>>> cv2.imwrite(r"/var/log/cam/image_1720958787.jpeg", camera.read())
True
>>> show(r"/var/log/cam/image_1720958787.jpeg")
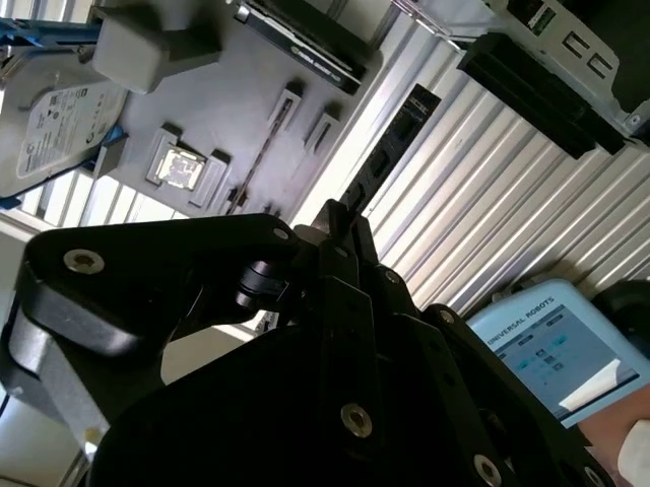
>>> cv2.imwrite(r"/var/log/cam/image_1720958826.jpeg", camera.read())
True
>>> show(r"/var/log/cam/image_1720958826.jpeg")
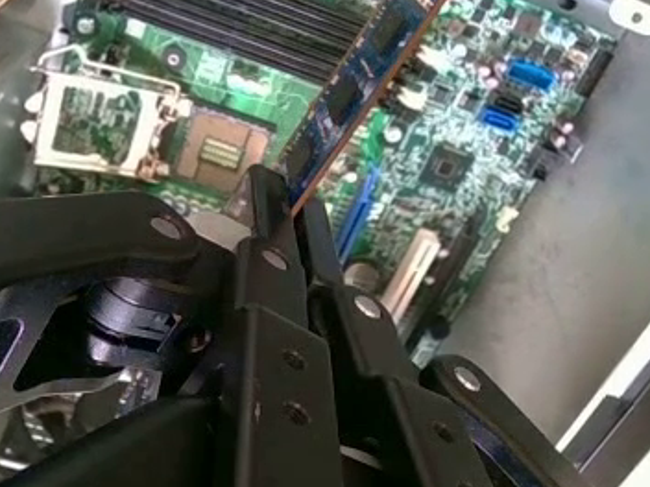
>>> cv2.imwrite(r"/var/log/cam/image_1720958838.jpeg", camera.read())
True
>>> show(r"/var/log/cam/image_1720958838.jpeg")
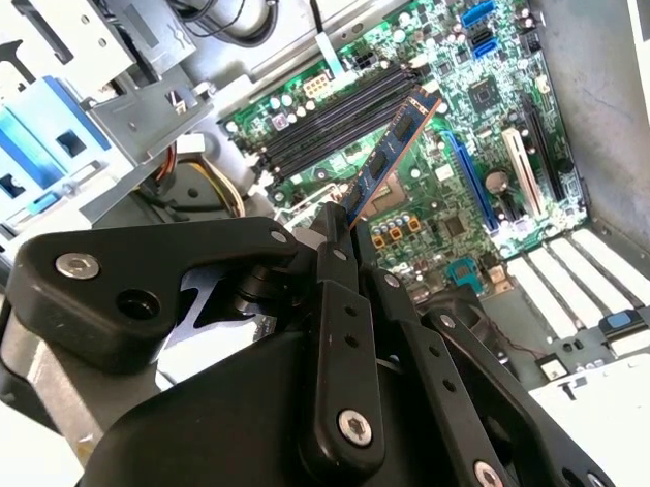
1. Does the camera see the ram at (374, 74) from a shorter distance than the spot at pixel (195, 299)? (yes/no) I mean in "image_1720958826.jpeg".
no
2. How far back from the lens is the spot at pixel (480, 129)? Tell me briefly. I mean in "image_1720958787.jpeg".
Close to 35.0 cm.
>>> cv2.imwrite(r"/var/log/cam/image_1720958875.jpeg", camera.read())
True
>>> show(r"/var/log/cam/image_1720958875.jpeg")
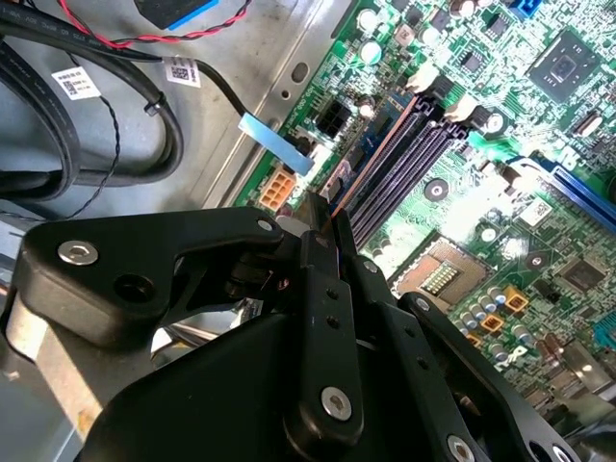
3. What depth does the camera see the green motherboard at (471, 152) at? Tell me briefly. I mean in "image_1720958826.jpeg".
It's roughly 37.8 cm from the lens.
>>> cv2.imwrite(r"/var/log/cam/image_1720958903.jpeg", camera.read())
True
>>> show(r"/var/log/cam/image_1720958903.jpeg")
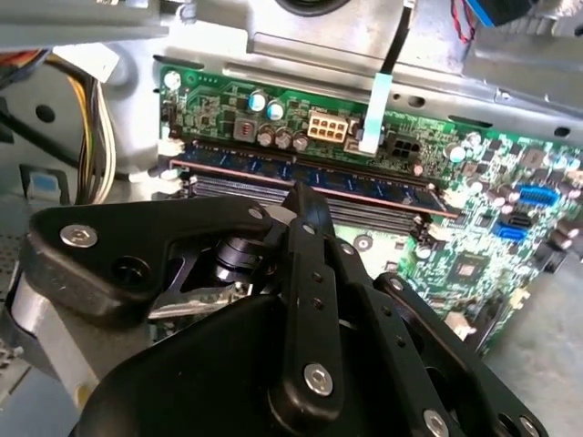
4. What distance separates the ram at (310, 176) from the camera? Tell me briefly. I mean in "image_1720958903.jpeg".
Somewhere near 17.5 cm.
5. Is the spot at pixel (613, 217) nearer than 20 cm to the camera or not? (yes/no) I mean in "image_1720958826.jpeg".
no
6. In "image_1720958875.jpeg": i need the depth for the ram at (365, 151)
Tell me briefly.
Around 17.2 cm.
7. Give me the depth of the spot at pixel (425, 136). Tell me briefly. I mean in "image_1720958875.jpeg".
Depth: 17.0 cm.
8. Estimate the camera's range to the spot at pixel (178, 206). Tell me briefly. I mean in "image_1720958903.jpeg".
About 9.5 cm.
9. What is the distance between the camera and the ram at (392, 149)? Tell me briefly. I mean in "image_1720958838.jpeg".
About 14.5 cm from the camera.
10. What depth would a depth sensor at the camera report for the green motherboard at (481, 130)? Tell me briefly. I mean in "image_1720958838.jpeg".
Roughly 33.8 cm.
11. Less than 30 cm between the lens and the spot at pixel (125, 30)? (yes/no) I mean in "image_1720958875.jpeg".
yes
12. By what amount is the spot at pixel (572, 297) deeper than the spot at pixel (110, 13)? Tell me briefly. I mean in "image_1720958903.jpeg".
Estimated 8.9 cm.
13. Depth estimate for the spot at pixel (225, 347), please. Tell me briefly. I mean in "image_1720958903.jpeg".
About 6.9 cm from the camera.
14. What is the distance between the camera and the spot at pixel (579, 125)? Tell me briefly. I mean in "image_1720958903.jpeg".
19.7 cm, roughly.
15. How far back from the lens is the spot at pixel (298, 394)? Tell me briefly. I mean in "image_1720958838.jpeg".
Its depth is about 7.3 cm.
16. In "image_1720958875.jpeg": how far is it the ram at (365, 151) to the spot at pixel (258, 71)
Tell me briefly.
That's roughly 6.2 cm.
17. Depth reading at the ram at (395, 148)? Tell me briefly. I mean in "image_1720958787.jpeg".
The camera is 13.6 cm from the ram at (395, 148).
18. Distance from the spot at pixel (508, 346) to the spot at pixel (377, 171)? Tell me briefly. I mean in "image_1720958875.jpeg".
~15.1 cm
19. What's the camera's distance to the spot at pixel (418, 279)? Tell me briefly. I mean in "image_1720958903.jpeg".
Maybe 23.6 cm.
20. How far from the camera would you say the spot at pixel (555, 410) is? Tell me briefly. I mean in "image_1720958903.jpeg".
It's about 21.1 cm away.
